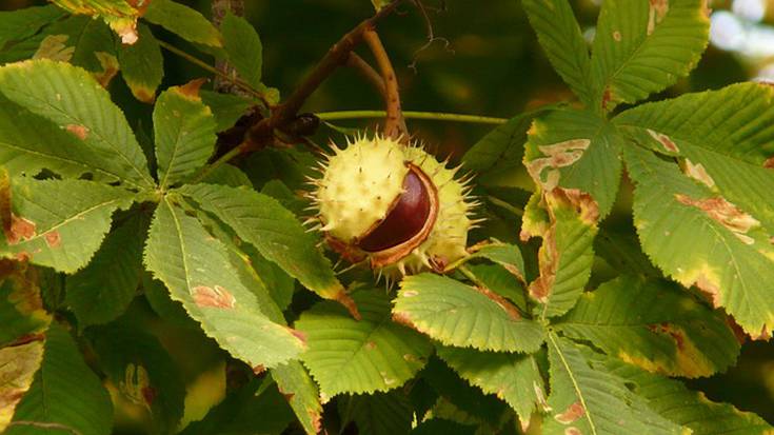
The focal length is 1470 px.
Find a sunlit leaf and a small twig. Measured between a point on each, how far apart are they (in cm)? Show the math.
Sunlit leaf: at (463, 315), depth ~ 49.5 cm
Small twig: at (412, 115), depth ~ 61.6 cm
Difference across the image ~ 7.7 cm
Depth difference = 61.6 - 49.5 = 12.1 cm
Straight-line distance = sqrt(difference across the image**2 + depth difference**2) = sqrt(7.7**2 + 12.1**2) = 14.3 cm
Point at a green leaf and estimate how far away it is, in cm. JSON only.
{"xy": [654, 329], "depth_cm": 53.2}
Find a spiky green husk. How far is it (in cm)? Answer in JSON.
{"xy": [378, 188], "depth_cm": 52.8}
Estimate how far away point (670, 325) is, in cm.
53.5
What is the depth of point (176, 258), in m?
0.477
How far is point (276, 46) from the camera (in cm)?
74.7
